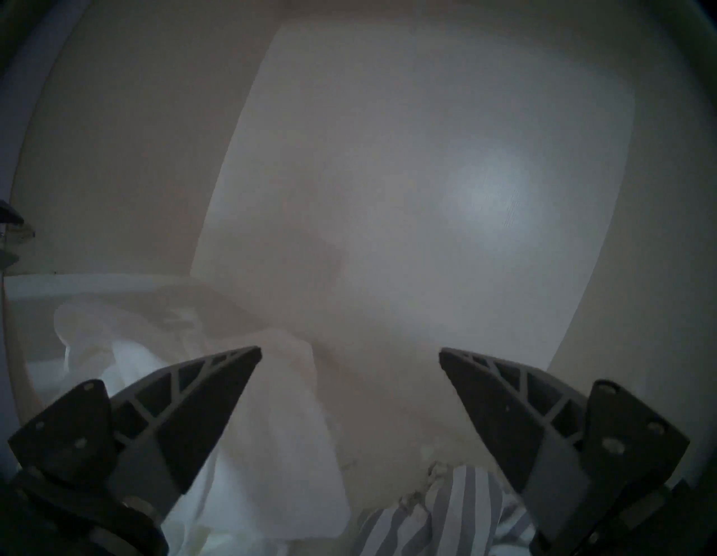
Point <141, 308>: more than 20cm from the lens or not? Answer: yes
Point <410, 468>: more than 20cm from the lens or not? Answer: yes
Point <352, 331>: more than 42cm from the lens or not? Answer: yes
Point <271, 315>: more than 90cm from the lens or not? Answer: no
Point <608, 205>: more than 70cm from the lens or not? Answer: no
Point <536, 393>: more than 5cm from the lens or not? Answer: yes
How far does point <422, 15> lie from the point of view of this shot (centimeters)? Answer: 54.7
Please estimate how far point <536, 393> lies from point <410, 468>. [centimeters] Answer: 41.5
